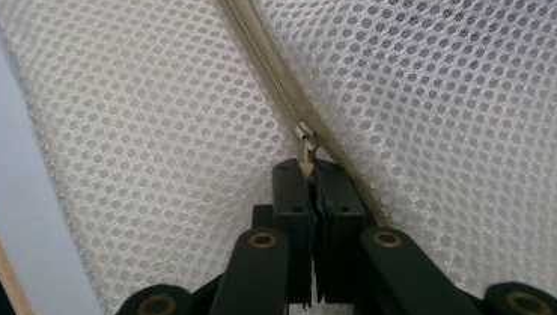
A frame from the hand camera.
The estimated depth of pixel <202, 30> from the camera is 10.7cm.
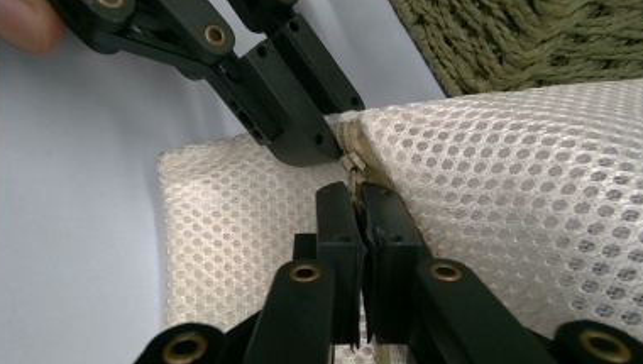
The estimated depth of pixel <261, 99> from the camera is 9.7cm.
